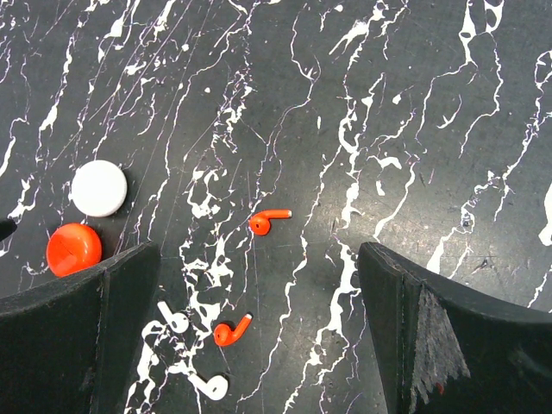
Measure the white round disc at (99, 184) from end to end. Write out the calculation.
Actual size ≈ 4.9 cm
Endpoints: (99, 160), (99, 216)
Size in the image = 216 − 160 = 56 px
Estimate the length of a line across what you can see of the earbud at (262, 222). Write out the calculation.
Actual size ≈ 2.7 cm
Endpoints: (252, 230), (281, 209)
Size in the image = √((281 − 252)² + (230 − 209)²) = 36 px
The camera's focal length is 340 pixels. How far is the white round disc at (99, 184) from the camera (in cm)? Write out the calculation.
Distance from the camera = focal length × actual size / size in the image = 340 × 4.9 / 56 = 29.8 cm
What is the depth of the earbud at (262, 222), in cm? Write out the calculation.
Distance from the camera = focal length × actual size / size in the image = 340 × 2.7 / 36 = 25.5 cm
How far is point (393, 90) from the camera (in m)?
0.25
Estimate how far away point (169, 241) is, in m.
0.28
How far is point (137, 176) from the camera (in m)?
0.30
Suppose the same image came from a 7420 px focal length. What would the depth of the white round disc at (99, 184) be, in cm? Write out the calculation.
Distance from the camera = focal length × actual size / size in the image = 7420 × 4.9 / 56 = 649.2 cm
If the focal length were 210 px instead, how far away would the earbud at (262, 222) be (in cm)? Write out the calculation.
Distance from the camera = focal length × actual size / size in the image = 210 × 2.7 / 36 = 15.8 cm
